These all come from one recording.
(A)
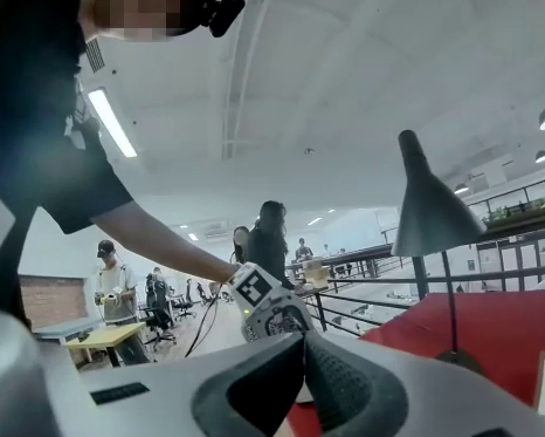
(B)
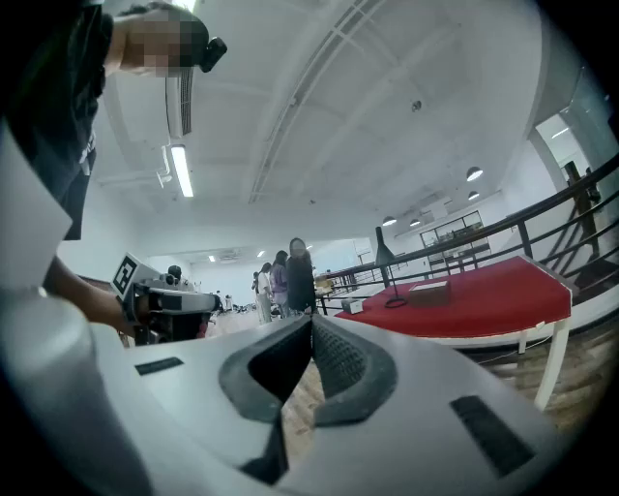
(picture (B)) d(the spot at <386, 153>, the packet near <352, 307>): 4.3 m.
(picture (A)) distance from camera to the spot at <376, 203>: 4.8 m.
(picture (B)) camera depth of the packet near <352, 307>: 0.9 m.
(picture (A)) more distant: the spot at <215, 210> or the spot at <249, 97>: The spot at <215, 210>.
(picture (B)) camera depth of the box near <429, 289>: 0.6 m.
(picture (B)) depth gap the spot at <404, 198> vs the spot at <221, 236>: 1.8 m.
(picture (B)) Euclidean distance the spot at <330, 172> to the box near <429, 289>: 4.0 m.
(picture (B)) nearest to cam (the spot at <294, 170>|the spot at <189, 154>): The spot at <189, 154>.
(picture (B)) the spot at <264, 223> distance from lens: 4.4 m.
